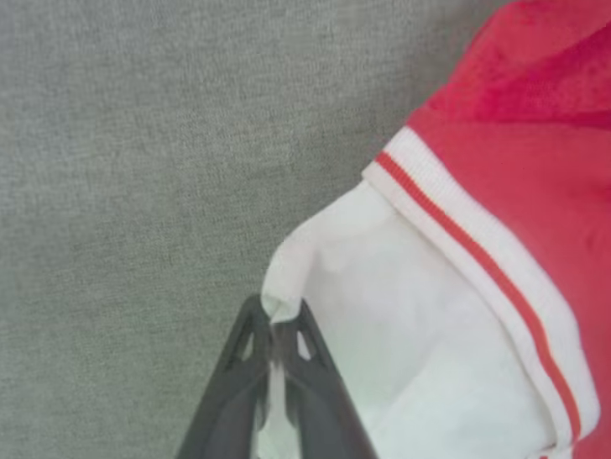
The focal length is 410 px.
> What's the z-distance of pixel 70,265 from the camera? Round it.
15cm
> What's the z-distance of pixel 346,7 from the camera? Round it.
14cm
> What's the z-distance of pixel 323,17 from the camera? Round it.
14cm
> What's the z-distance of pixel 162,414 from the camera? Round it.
15cm
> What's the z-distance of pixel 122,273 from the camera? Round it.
15cm
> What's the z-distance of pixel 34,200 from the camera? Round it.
15cm
